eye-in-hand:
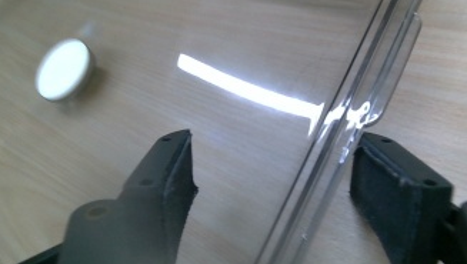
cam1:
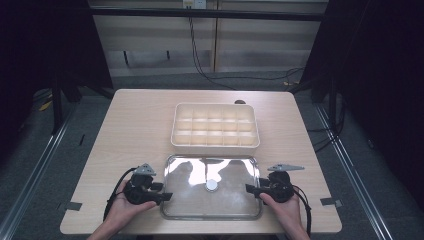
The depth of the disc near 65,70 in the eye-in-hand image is 6.8 inches.
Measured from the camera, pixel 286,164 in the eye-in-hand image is 4.7 inches away.
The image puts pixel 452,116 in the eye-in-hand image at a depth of 4.1 inches.
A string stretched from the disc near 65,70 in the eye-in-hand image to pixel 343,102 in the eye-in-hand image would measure 5.8 inches.
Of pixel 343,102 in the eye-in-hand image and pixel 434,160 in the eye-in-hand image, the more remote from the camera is pixel 343,102 in the eye-in-hand image.
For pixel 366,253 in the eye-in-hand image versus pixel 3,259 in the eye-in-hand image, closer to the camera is pixel 366,253 in the eye-in-hand image.
